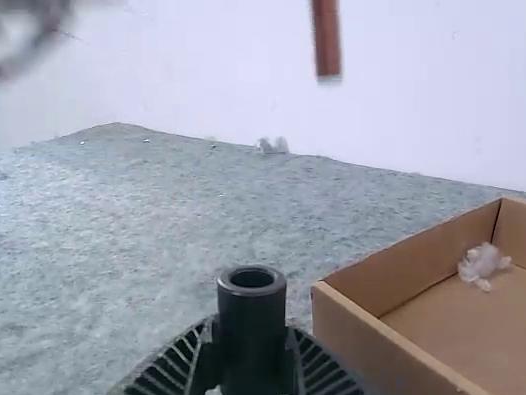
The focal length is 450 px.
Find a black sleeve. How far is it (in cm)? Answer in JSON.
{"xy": [251, 300], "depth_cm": 10.7}
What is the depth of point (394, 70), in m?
0.428
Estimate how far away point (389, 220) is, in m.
0.352
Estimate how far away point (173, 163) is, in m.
0.500
